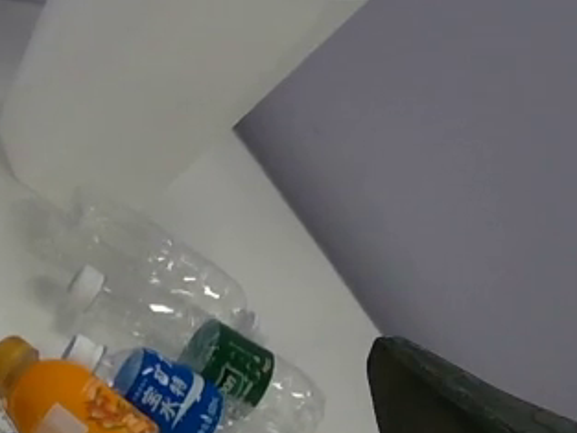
What's the distance from my viewpoint to point (117,168)?
around 59.5 centimeters
what is distance of point (469,126) to the camera
around 82.8 centimeters
distance from camera to point (458,65)?
around 83.0 centimeters
Which is farther out, point (124,356) or point (284,199)?
point (284,199)
Give the 3D distance separating point (471,330) and point (117,168).
around 45.8 centimeters
What's the distance from my viewpoint to point (557,293)?
around 78.9 centimeters
How far do you reckon point (124,356) is from point (557,293)?
around 48.9 centimeters
